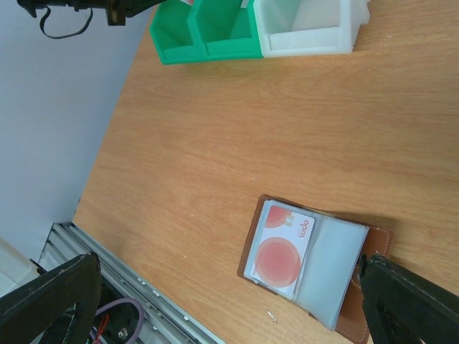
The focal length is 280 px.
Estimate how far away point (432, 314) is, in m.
0.06
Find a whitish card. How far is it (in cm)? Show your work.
Pixel: (281, 247)
Endpoints: (270, 288), (291, 210)
Apparent size = √((291 − 270)² + (288 − 210)²) = 81 px
True size ≈ 8.8 cm
Depth = focal length × true size ÷ apparent size = 280 × 8.8 ÷ 81 = 30.4 cm
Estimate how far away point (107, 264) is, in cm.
52.7
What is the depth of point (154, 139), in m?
0.54
